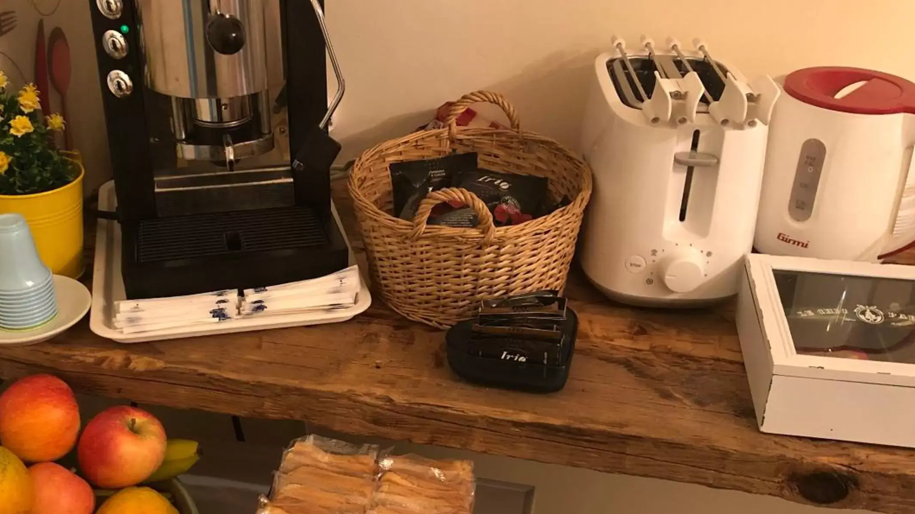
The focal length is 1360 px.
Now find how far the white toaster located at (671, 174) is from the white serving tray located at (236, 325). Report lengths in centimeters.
~44.1 centimeters

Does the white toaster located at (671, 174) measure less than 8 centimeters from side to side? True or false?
false

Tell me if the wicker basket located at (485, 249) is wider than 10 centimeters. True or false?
true

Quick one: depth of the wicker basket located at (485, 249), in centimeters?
~127.6 centimeters

